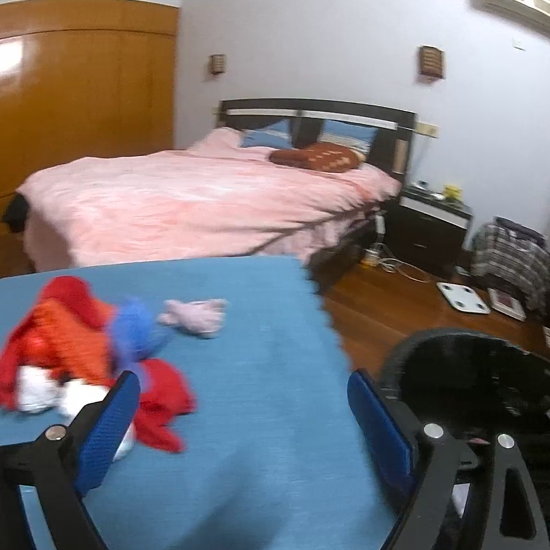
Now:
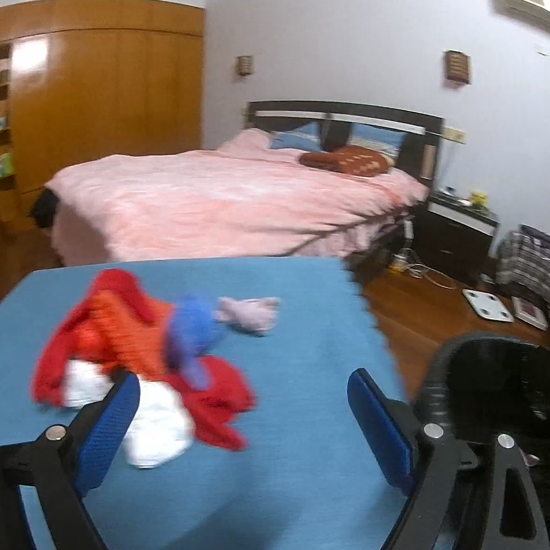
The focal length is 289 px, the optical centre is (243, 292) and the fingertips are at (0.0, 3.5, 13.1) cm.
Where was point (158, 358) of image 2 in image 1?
[103, 362]
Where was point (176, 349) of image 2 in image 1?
[116, 354]
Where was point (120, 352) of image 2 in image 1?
[63, 358]
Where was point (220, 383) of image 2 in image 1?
[160, 386]
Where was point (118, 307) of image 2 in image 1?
[60, 314]
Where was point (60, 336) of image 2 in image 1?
[10, 344]
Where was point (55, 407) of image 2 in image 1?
[11, 411]
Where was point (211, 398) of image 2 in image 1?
[150, 401]
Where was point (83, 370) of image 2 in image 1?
[34, 375]
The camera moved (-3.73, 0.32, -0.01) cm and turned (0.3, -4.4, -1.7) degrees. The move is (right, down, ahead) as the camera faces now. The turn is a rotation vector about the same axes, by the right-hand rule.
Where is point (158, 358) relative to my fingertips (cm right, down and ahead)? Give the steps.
Same point in image 1: (103, 362)
Lens distortion: too large to triangulate
Depth ≈ 24.8 cm
Right of the camera ≈ -7.7 cm
Down from the camera ≈ 5.9 cm
From the fingertips = (right, down, depth) - fingertips = (-7.7, 5.9, 24.8) - (0.0, 3.5, 13.1) = (-7.7, 2.4, 11.7) cm
Between the fingers? no
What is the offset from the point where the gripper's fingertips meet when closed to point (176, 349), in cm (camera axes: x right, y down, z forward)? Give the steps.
Same point in image 1: (116, 354)
Lens distortion: too large to triangulate
Depth ≈ 23.9 cm
Right of the camera ≈ -5.7 cm
Down from the camera ≈ 4.9 cm
From the fingertips = (right, down, depth) - fingertips = (-5.7, 4.9, 23.9) - (0.0, 3.5, 13.1) = (-5.7, 1.4, 10.8) cm
Between the fingers? no
